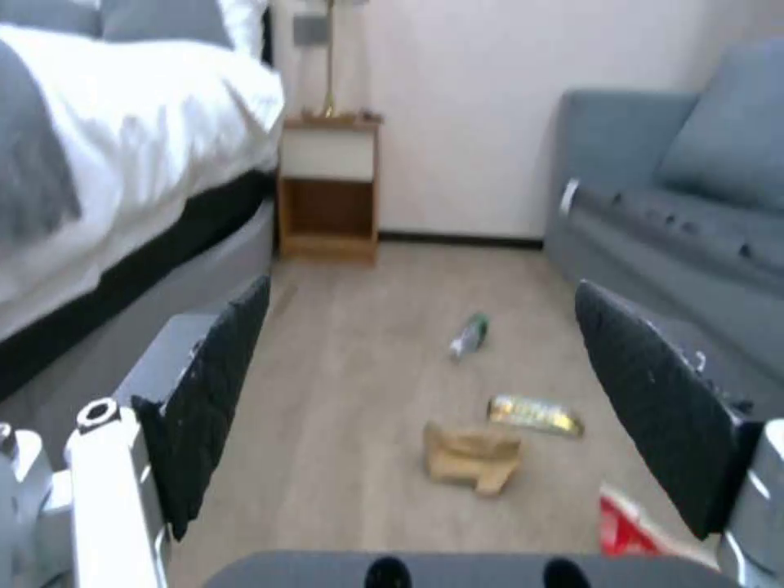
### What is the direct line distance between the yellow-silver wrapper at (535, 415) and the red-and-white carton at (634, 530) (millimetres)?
320 millimetres.

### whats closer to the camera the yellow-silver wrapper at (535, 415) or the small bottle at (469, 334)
The yellow-silver wrapper.

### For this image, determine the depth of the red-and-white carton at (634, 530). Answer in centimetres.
60.3 centimetres.

